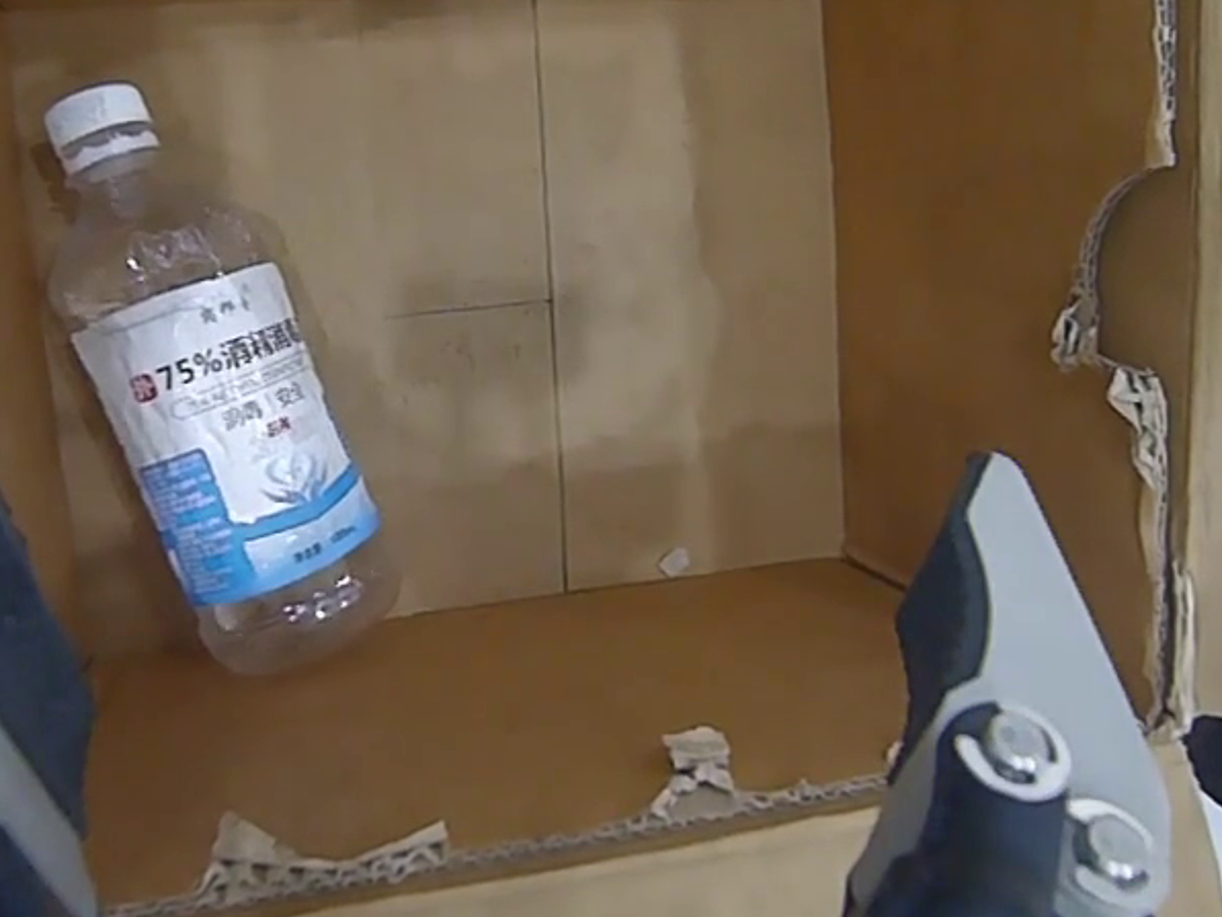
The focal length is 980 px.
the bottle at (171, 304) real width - 6 cm.
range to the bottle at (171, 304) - 27 cm.
